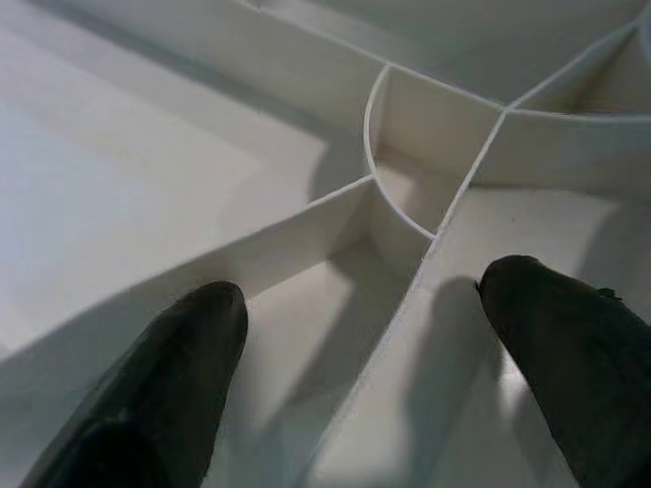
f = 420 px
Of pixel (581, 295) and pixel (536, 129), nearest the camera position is pixel (581, 295).
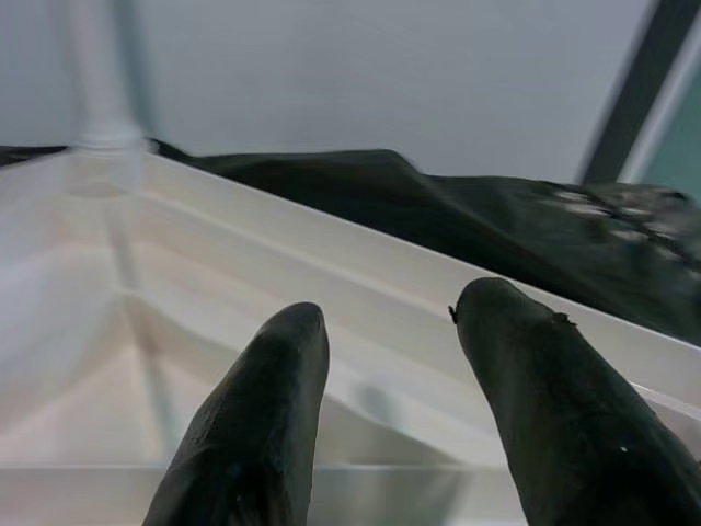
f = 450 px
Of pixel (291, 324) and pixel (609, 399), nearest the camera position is pixel (609, 399).
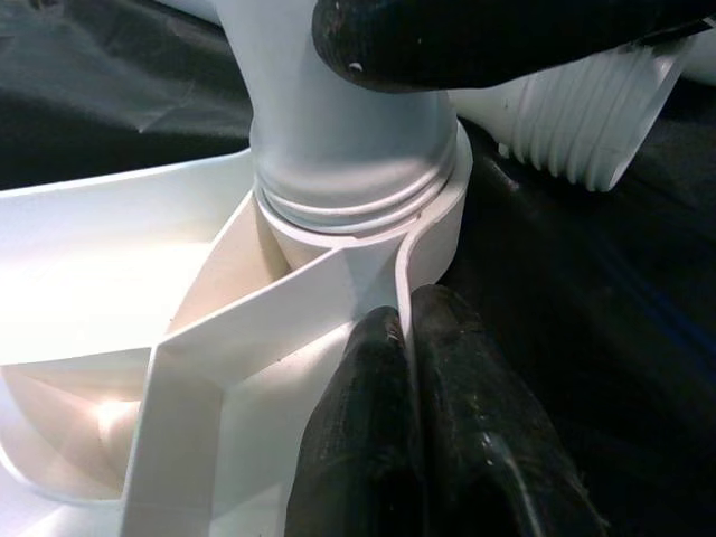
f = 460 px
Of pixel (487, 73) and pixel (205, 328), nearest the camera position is pixel (487, 73).
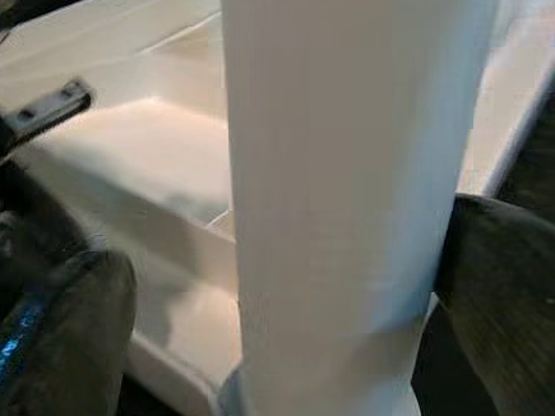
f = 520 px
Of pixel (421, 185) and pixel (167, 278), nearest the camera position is pixel (421, 185).
